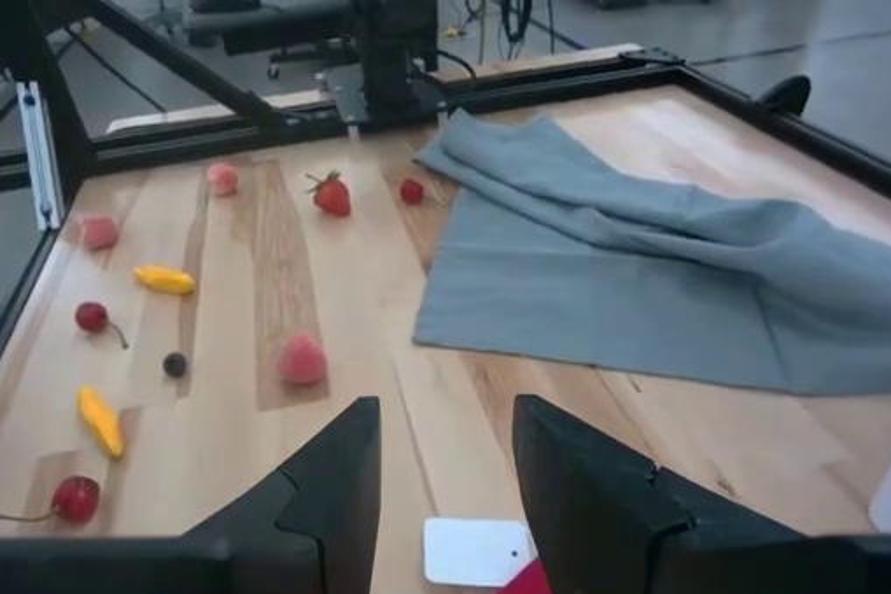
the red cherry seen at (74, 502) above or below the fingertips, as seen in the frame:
below
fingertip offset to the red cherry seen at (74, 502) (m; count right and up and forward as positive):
(-0.18, -0.14, 0.15)
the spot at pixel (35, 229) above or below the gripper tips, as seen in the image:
above
